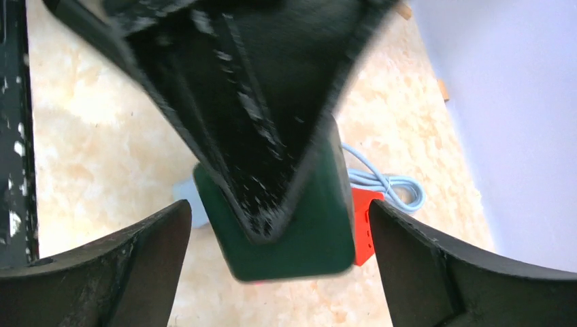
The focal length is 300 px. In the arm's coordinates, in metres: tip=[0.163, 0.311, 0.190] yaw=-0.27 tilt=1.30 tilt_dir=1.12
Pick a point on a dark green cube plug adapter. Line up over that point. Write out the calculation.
Dark green cube plug adapter: at (311, 252)
Spot straight below the gripper: (280, 206)
Error right in the image ~ -0.005 m (measured parallel to the ground, though from here the point appears right of the landing spot)
Error up in the image ~ -0.025 m
Image right, in the arm's axes = (cos(yaw), sin(yaw)) = (cos(-0.27), sin(-0.27)) = (0.964, -0.267)
Image up, in the arm's axes = (-sin(yaw), cos(yaw)) = (0.267, 0.964)
Move = error right * image right + error up * image up = -0.005 * (0.964, -0.267) + (-0.025) * (0.267, 0.964) = (-0.011, -0.023) m
New position = tip + move = (0.163, 0.311) + (-0.011, -0.023) = (0.152, 0.288) m
Length of the move = sqrt((-0.011)**2 + (-0.023)**2) = 0.025 m
Lined up before the move (within 0.02 m)? 0.025 >= 0.02, so no
